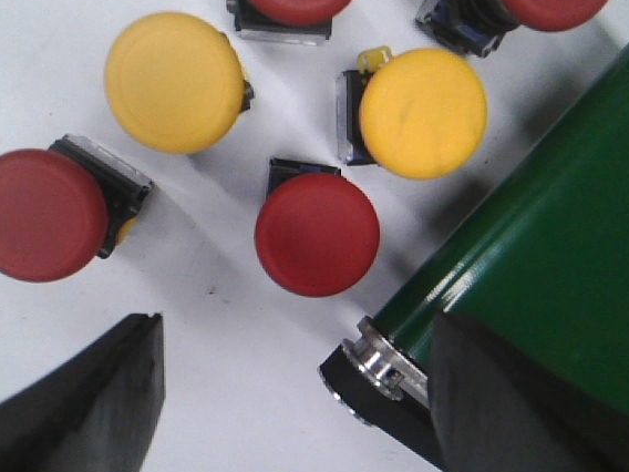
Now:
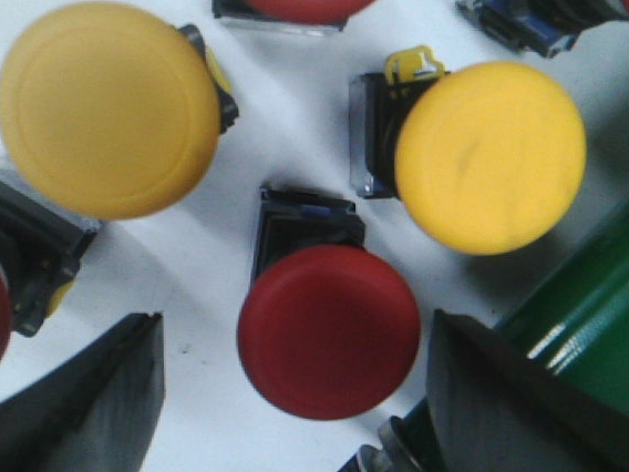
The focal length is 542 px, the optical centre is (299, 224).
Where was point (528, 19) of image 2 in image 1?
[462, 27]
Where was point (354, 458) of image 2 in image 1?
[340, 346]
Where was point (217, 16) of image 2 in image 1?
[238, 29]
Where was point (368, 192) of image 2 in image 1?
[350, 160]
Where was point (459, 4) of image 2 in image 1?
[417, 21]
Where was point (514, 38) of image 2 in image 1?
[457, 43]
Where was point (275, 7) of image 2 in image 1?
[277, 13]
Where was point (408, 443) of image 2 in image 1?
[377, 328]
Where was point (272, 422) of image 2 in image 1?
[281, 352]
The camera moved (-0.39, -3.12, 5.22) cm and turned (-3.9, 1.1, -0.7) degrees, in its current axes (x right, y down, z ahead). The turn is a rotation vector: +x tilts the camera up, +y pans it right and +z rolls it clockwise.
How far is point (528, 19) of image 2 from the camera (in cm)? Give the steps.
In image 1: (462, 27)
Lens distortion: small
Without the rotation = (462, 27) rotated by (3.9, -1.1, 0.7) degrees = (458, -13)
Parallax in x = 458 - 528 = -70 px
Pixels from centre = 458 - 299 = 159 px
Depth = (focal length × move right - pixels from centre × move ahead) / parallax = (542 × (-0.39) - 159 × 5.22) / (-70) = (-211.38 - 829.98) / (-70) = -1041.36 / (-70) = 14.9 cm
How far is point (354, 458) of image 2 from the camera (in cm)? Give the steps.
In image 1: (340, 346)
Lens distortion: small
Without the rotation = (340, 346) rotated by (3.9, -1.1, 0.7) degrees = (328, 308)
Parallax in y = 308 - 458 = -150 px
Pixels from centre = 308 - 224 = 84 px
Depth = (focal length × move down - pixels from centre × move ahead) / parallax = (542 × (-3.12) - 84 × 5.22) / (-150) = (-1691.04 - 438.48) / (-150) = -2129.52 / (-150) = 14.2 cm
